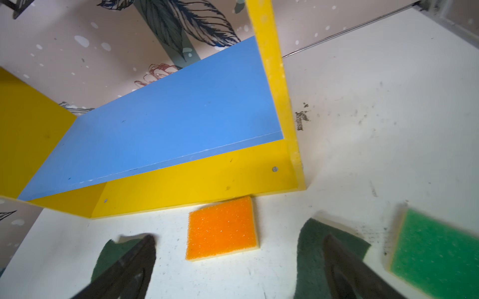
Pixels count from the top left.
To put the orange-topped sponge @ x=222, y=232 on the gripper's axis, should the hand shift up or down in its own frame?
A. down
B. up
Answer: A
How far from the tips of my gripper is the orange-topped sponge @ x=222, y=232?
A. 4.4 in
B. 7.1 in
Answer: B
